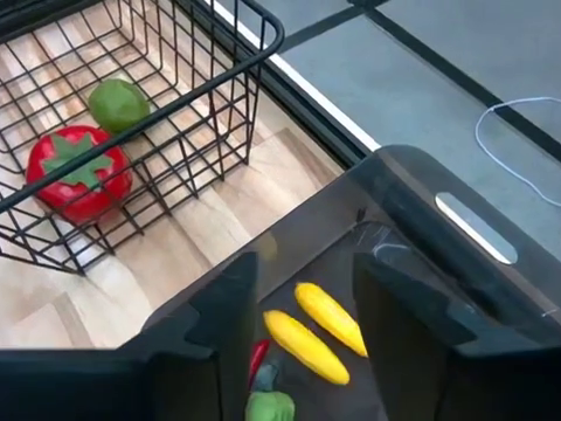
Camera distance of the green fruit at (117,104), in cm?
30.5 centimeters.
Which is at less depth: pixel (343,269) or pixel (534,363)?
Pixel (534,363).
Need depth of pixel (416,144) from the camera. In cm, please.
137.2 centimeters.
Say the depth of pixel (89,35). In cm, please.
40.4 centimeters.
